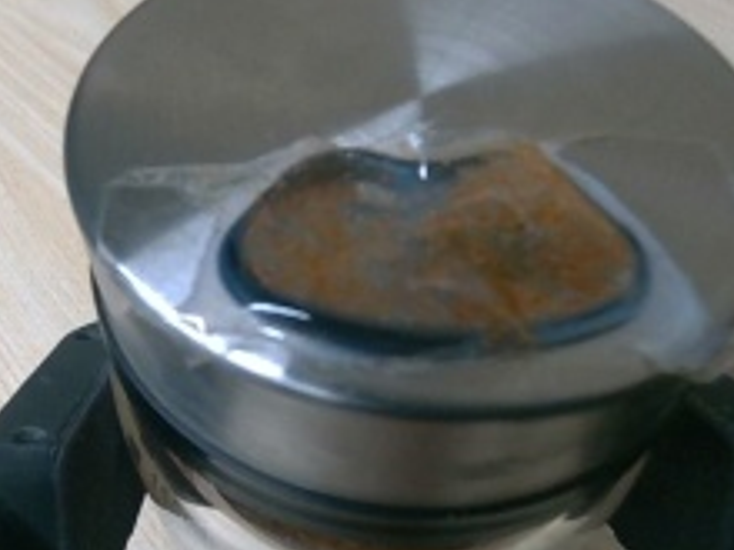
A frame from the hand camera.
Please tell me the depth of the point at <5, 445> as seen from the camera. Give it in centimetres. ~6.5cm.
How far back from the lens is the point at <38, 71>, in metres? ~0.249m.
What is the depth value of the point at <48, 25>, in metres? ~0.267m.
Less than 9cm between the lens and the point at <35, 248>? No.
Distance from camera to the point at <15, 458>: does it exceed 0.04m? Yes.
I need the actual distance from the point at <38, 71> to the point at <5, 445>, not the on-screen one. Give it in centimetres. ~22.0cm.
